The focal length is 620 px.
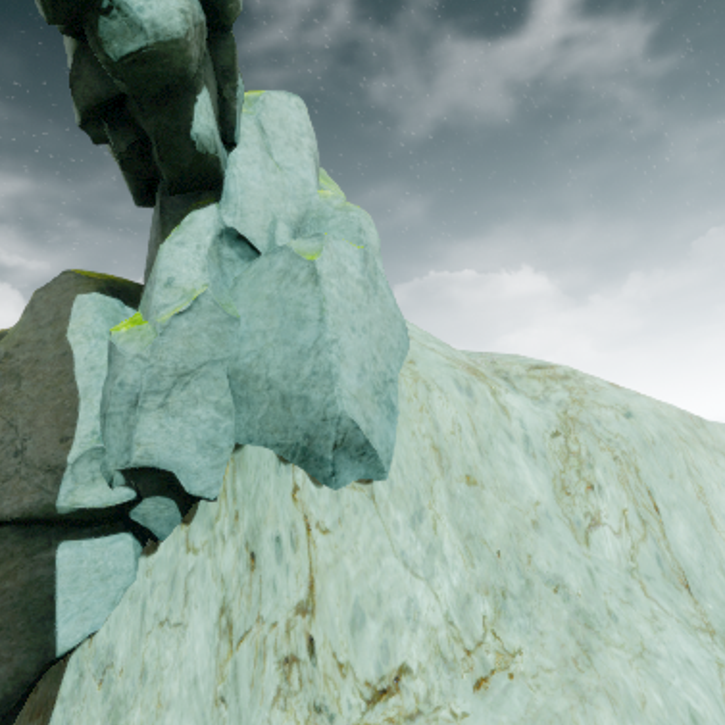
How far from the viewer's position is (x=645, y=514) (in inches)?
589

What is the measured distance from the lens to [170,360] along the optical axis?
15.4 meters

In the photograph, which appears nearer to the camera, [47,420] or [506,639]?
[506,639]

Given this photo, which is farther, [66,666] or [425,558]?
[66,666]

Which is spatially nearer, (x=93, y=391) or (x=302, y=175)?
(x=93, y=391)

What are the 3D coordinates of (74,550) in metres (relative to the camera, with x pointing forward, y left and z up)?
(16.40, 7.07, -4.72)

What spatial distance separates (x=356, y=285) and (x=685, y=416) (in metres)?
10.7

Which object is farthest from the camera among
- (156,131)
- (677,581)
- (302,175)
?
(302,175)

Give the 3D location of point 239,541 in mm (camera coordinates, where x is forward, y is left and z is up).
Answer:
(15370, 2878, -4331)

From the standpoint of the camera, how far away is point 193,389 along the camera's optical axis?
15794 mm

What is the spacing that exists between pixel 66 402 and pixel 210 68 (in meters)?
9.28

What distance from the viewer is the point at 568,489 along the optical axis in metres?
15.6

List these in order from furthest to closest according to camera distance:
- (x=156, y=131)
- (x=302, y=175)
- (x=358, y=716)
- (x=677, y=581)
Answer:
(x=302, y=175) → (x=156, y=131) → (x=677, y=581) → (x=358, y=716)

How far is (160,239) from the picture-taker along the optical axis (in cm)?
1677

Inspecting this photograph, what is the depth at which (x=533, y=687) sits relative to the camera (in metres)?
12.3

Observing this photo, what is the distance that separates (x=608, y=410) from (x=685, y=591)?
5.17 m

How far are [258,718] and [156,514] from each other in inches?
220

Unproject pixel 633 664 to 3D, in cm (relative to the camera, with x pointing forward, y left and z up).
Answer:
(1237, -573, -637)

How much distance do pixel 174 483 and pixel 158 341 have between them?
3633 mm

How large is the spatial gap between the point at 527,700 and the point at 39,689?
11.7m

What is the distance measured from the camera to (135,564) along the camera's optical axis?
16524mm

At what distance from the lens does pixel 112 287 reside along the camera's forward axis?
58.3 feet

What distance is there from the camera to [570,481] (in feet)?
51.4
